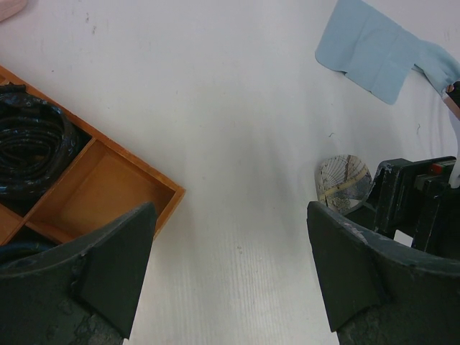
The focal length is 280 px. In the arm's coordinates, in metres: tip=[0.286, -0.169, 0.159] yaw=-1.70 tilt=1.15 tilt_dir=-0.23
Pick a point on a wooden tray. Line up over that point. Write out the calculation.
Wooden tray: at (106, 181)
Where the gripper would land: (200, 226)
Gap right in the picture ≈ -0.093 m
Gap up in the picture ≈ 0.041 m
Picture right, in the arm's axes = (cos(yaw), sin(yaw)) = (cos(-1.70), sin(-1.70)) = (-0.129, -0.992)
Picture up, in the arm's axes = (-sin(yaw), cos(yaw)) = (0.992, -0.129)
Move = gap right × picture right + gap up × picture up = -0.093 × (-0.129, -0.992) + 0.041 × (0.992, -0.129) = (0.053, 0.087) m
Goal = tip + move = (0.286, -0.169) + (0.053, 0.087) = (0.339, -0.082) m
Distance to move = √(0.053² + 0.087²) = 0.102 m
Lined up before the move (within 0.02 m)? 0.102 ≥ 0.02, so no
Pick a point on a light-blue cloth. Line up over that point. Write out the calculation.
Light-blue cloth: at (363, 44)
Where the gripper would land: (200, 226)
Gap right in the picture ≈ 0.219 m
Gap up in the picture ≈ 0.248 m
Picture right, in the arm's axes = (cos(yaw), sin(yaw)) = (cos(-1.70), sin(-1.70)) = (-0.129, -0.992)
Picture up, in the arm's axes = (-sin(yaw), cos(yaw)) = (0.992, -0.129)
Move = gap right × picture right + gap up × picture up = 0.219 × (-0.129, -0.992) + 0.248 × (0.992, -0.129) = (0.218, -0.249) m
Goal = tip + move = (0.286, -0.169) + (0.218, -0.249) = (0.504, -0.418) m
Distance to move = √(0.218² + (-0.249)²) = 0.331 m
Lined up before the move (within 0.02 m)? 0.331 ≥ 0.02, so no
